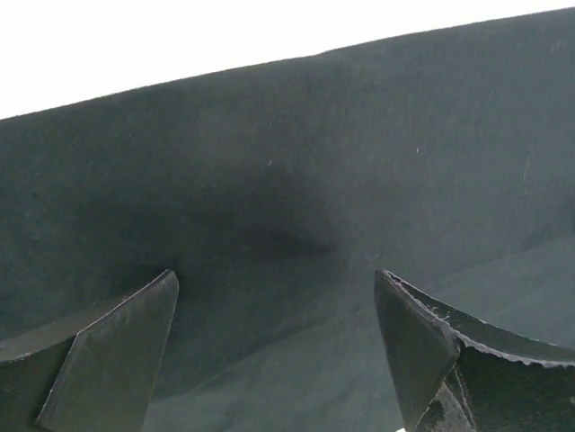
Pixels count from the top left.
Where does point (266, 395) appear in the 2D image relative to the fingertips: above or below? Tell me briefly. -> In the 2D image, point (266, 395) is below the fingertips.
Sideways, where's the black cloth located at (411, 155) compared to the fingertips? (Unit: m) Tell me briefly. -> 0.066 m right, more or less.
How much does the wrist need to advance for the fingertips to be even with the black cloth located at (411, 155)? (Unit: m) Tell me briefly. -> Still 0.054 m.
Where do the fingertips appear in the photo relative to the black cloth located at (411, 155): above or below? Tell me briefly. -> In the photo, the fingertips are below the black cloth located at (411, 155).
